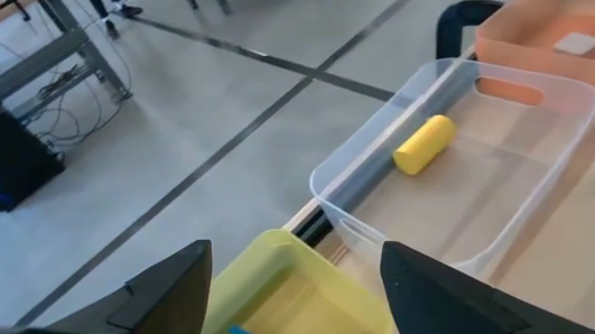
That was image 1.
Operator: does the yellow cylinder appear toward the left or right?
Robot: right
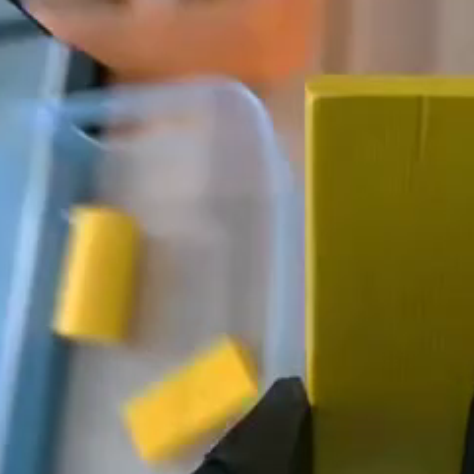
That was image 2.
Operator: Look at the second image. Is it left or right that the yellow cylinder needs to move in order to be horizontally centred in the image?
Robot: right
